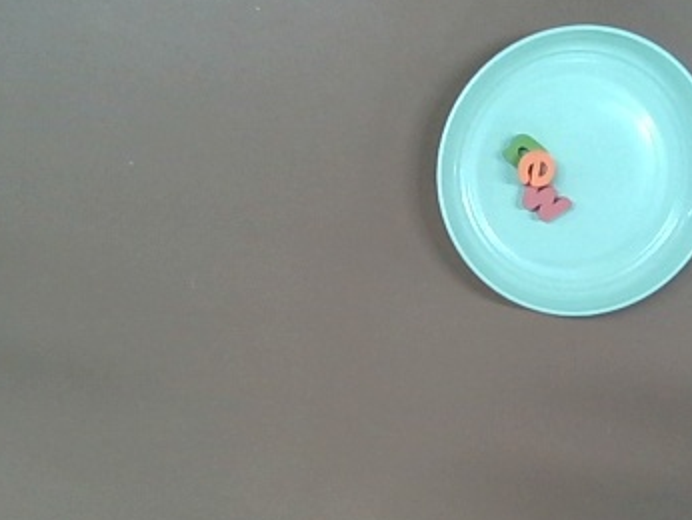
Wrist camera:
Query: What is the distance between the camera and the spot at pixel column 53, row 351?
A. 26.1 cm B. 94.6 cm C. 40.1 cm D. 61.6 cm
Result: D. 61.6 cm
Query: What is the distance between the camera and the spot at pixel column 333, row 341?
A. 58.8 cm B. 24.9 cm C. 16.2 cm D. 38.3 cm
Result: A. 58.8 cm
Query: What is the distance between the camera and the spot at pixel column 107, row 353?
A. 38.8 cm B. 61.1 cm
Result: B. 61.1 cm
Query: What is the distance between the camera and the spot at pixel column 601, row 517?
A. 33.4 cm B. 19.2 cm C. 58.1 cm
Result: C. 58.1 cm
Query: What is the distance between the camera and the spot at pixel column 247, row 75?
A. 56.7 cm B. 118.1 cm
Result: A. 56.7 cm
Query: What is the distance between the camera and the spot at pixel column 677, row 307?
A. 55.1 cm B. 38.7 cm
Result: A. 55.1 cm
